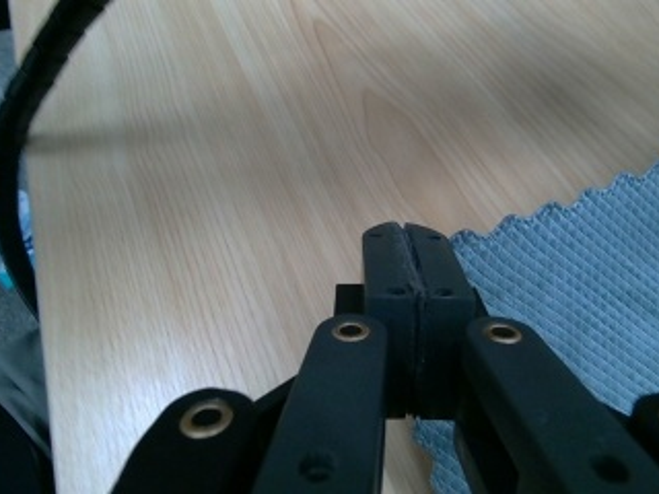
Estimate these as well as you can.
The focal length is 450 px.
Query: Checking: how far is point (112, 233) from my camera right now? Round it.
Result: about 0.16 m
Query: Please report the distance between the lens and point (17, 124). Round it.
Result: about 0.17 m
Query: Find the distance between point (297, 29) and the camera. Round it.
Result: about 0.23 m
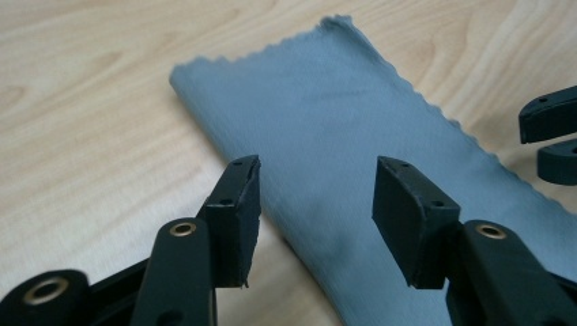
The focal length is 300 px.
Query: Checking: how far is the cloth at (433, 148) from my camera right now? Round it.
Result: about 0.16 m
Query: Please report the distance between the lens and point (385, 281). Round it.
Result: about 0.10 m
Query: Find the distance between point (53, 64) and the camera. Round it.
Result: about 0.16 m
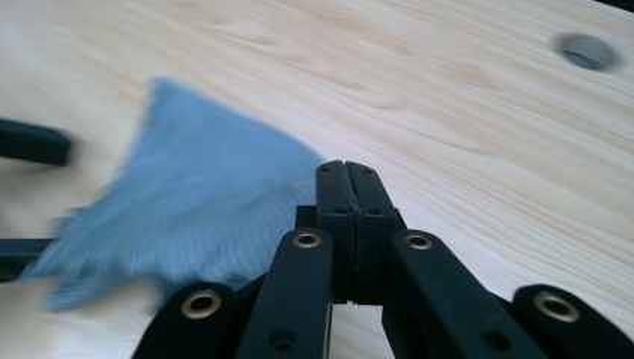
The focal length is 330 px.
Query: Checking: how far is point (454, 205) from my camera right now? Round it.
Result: about 0.19 m
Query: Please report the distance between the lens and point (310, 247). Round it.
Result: about 0.07 m
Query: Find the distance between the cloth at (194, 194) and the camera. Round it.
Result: about 0.18 m
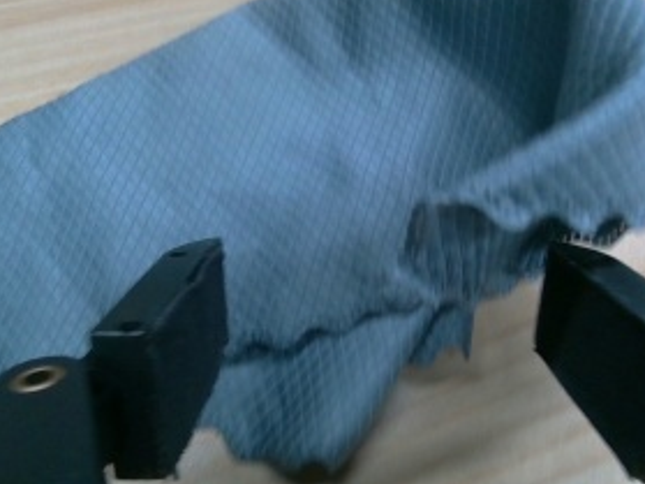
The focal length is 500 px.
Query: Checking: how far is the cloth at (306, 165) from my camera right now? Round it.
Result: about 0.13 m
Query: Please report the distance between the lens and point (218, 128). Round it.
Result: about 0.14 m
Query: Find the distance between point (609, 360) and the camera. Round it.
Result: about 0.07 m
